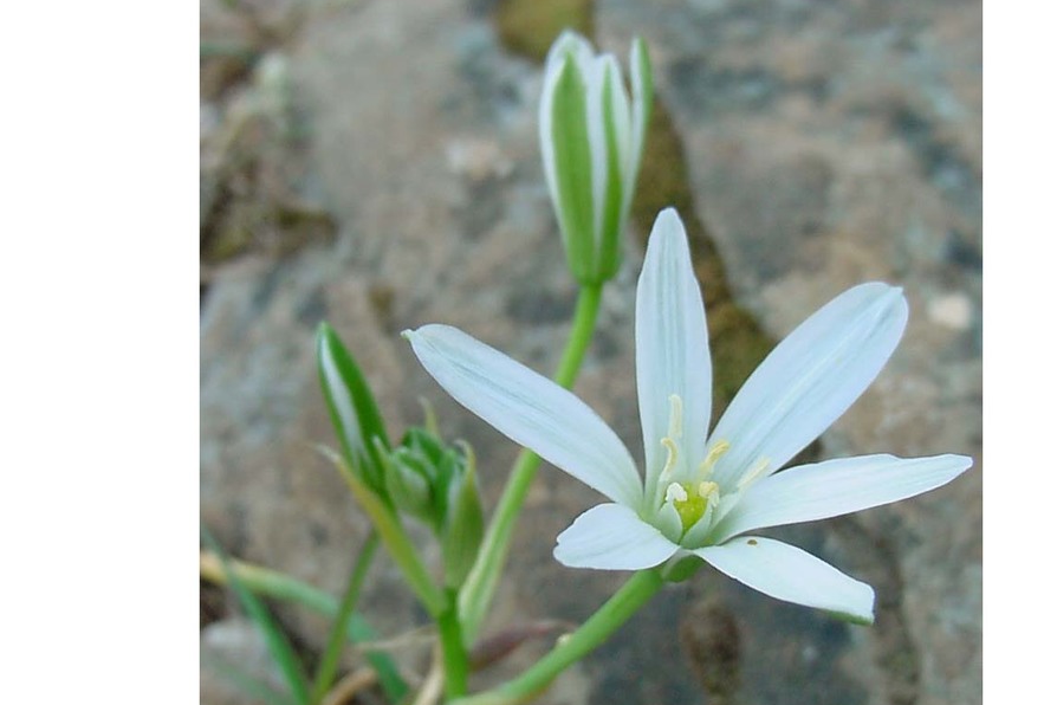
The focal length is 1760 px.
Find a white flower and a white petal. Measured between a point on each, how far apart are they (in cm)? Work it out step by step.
White flower: at (694, 456), depth ≈ 11.8 cm
White petal: at (672, 347), depth ≈ 11.6 cm
Difference in the image plane ≈ 0.7 cm
Depth difference = 11.8 − 11.6 = 0.2 cm
Distance = √(difference in the image plane² + depth difference²) = √(0.7² + 0.2²) = 0.7 cm
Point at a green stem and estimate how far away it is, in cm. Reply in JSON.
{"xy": [520, 482], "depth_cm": 13.5}
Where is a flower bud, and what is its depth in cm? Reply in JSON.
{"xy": [594, 149], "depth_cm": 13.0}
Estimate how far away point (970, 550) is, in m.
0.143
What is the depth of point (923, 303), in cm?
15.6
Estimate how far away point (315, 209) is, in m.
0.171
